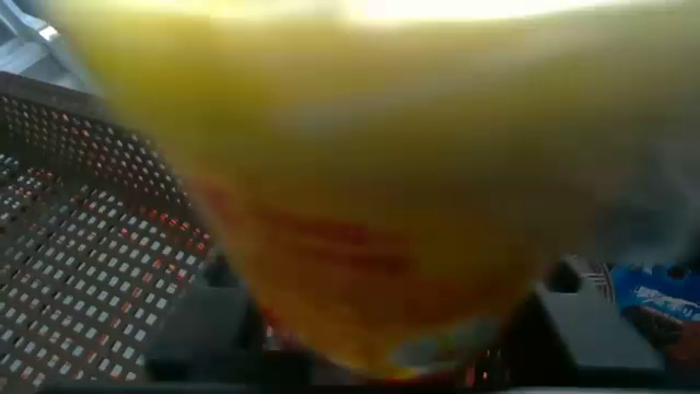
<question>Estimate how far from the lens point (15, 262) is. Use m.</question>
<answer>0.27m</answer>
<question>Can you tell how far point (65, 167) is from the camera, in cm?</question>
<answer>30cm</answer>
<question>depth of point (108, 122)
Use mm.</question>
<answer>239mm</answer>
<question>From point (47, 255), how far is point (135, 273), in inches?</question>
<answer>3in</answer>
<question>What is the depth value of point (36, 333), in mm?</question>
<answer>234mm</answer>
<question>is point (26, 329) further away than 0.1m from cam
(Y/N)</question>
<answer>Y</answer>
